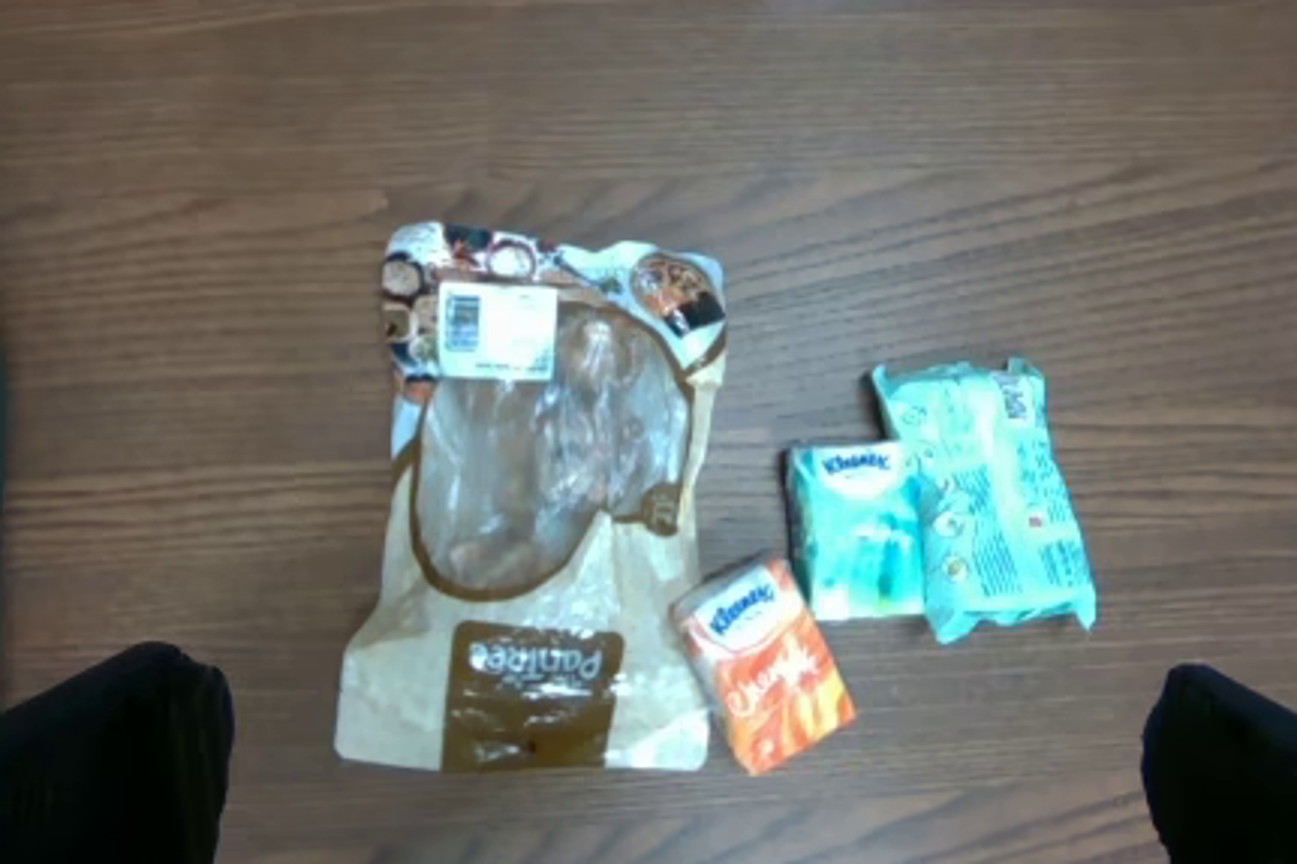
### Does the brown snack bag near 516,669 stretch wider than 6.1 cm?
Yes

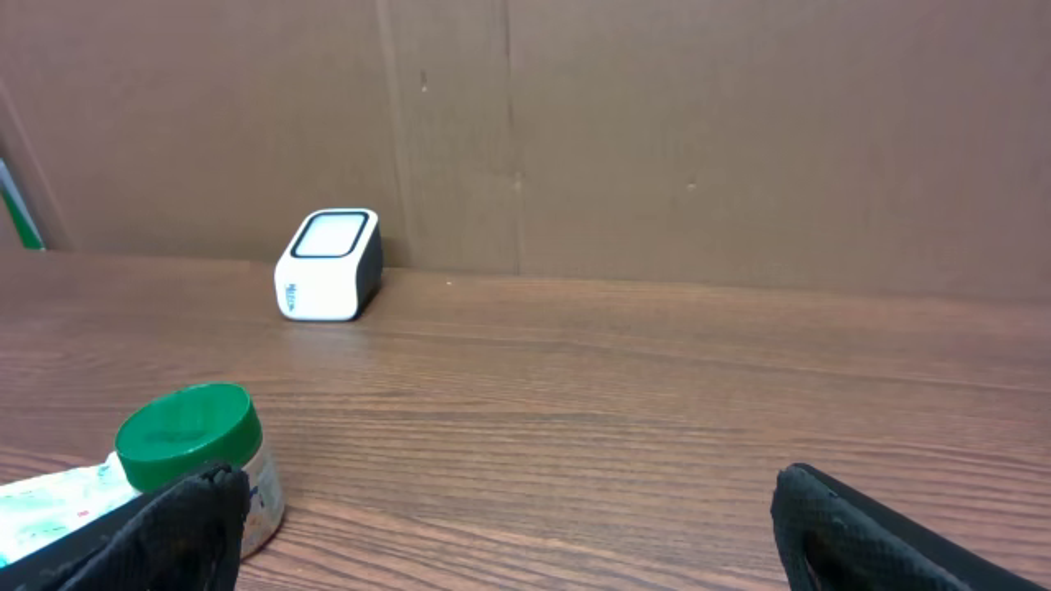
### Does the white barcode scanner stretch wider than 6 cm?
Yes

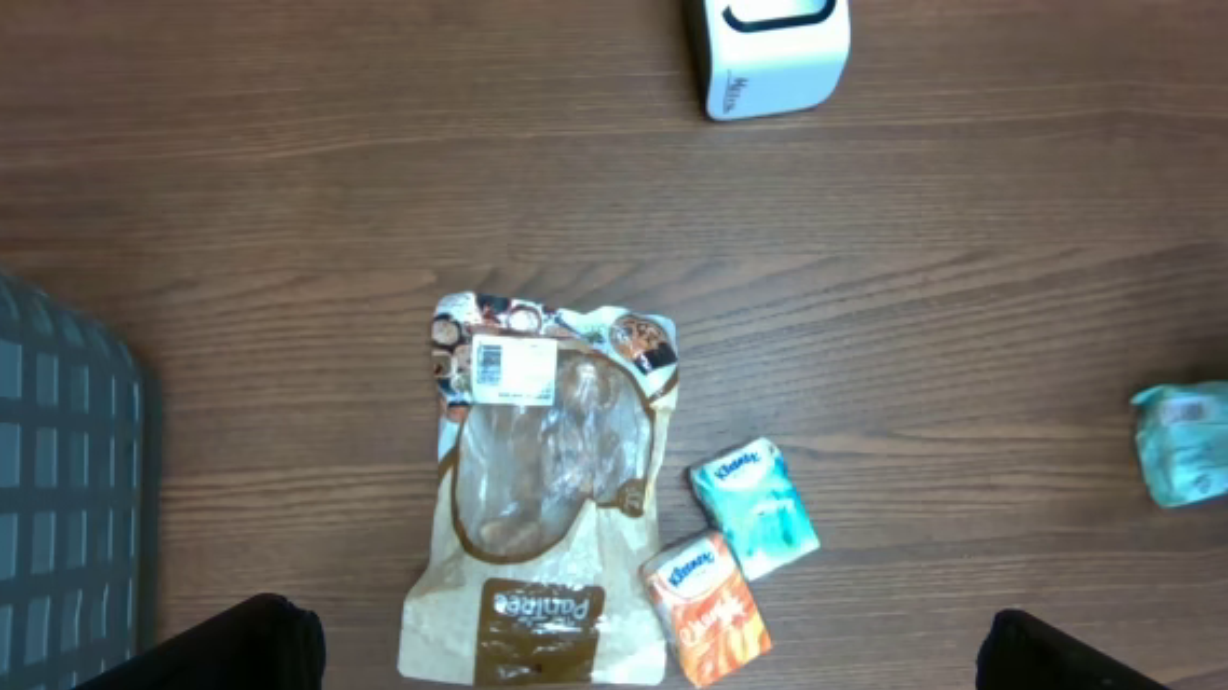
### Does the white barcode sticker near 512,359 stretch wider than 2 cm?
Yes

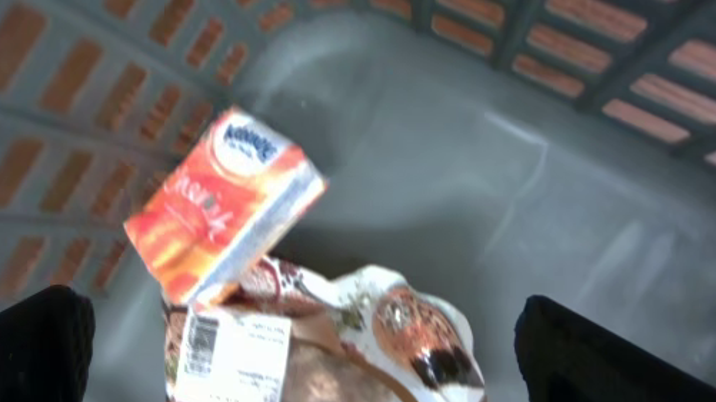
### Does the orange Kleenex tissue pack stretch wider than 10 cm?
No

